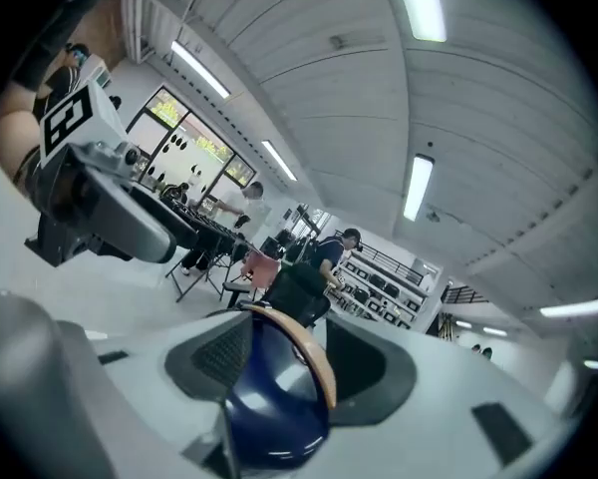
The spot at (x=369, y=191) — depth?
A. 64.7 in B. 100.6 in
B. 100.6 in
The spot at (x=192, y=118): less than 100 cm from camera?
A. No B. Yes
A. No
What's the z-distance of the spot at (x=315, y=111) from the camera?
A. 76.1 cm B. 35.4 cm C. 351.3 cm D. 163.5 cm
D. 163.5 cm
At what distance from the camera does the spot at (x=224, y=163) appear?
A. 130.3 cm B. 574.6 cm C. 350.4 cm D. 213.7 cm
C. 350.4 cm
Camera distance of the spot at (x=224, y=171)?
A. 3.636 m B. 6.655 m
A. 3.636 m
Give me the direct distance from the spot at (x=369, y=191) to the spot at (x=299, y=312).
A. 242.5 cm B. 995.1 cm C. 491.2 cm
A. 242.5 cm
